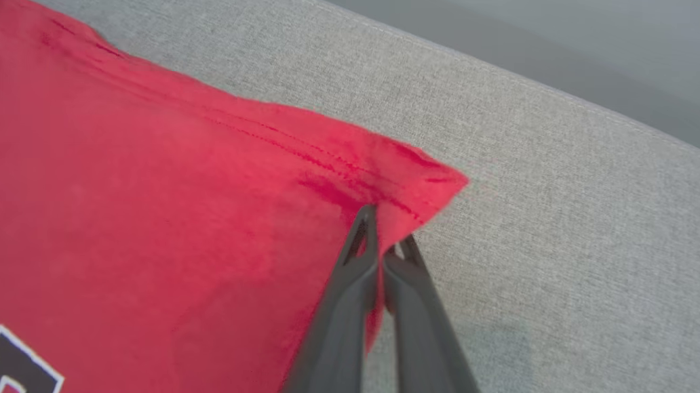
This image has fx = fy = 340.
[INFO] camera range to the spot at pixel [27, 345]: 14.5cm
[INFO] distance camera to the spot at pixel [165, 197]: 16.1cm
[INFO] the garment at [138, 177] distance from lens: 16.2cm
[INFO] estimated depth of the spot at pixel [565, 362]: 16.2cm
